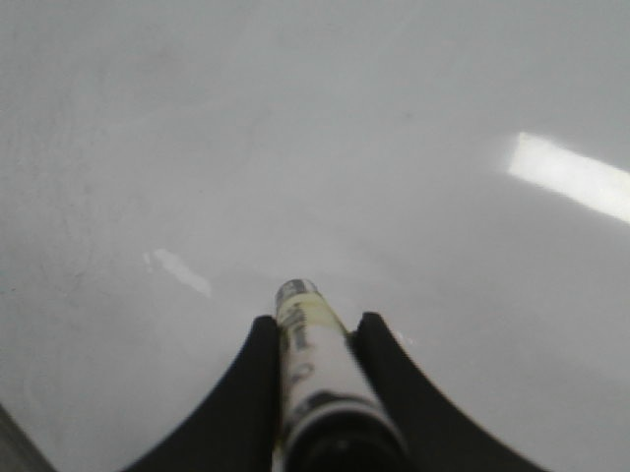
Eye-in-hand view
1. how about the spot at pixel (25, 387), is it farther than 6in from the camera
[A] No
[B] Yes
B
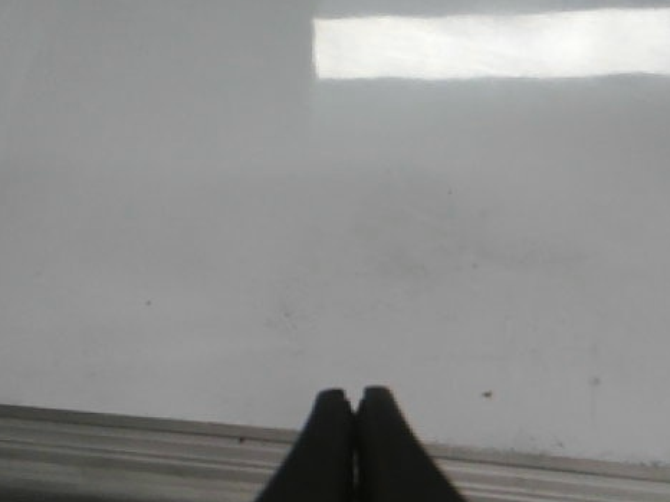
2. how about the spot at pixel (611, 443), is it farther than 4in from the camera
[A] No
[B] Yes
B
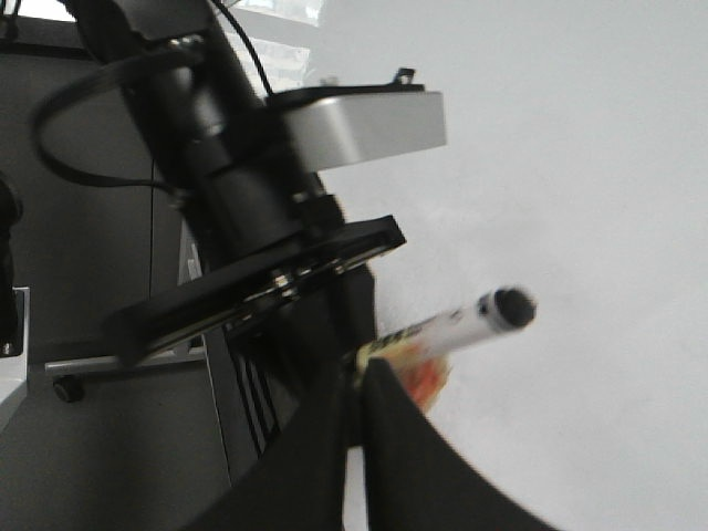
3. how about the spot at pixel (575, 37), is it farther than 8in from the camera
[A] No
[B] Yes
B
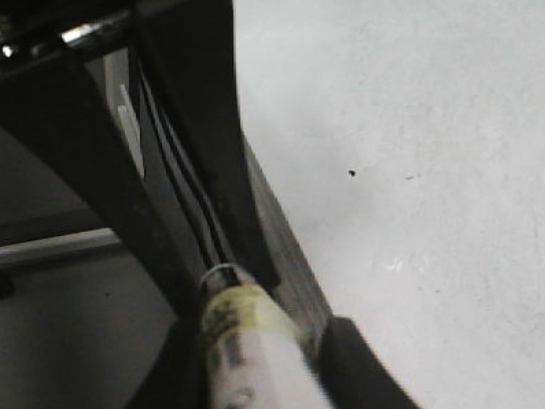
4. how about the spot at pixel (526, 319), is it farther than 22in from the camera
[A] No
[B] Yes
A
